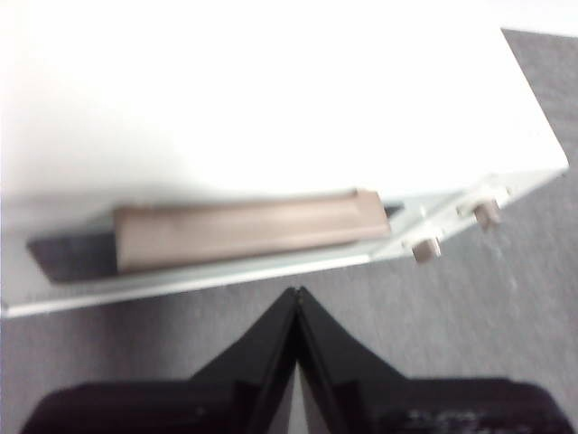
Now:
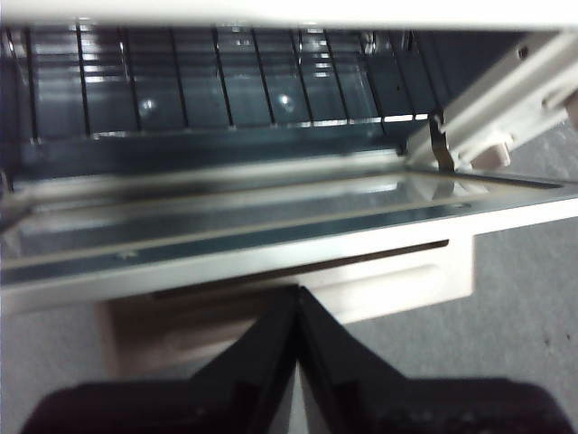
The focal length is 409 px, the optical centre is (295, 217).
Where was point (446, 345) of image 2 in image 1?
hidden
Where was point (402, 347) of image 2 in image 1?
hidden
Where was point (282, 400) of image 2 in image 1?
on the gripper
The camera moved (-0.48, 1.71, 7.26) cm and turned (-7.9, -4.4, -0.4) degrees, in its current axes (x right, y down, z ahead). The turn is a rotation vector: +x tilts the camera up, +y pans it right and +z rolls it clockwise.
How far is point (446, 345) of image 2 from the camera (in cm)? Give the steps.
Match in image 1: hidden, so can't triangulate
Depth: about 31.9 cm
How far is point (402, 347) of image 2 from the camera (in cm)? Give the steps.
Match in image 1: hidden, so can't triangulate
Depth: about 30.9 cm
